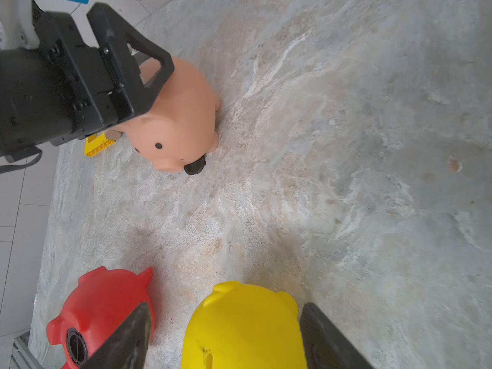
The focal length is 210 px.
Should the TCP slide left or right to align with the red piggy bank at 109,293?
Left

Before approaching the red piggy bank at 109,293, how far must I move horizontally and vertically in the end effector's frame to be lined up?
Left 14.2 cm; down 13.1 cm

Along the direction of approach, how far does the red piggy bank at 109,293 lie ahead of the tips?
Roughly 11.6 cm

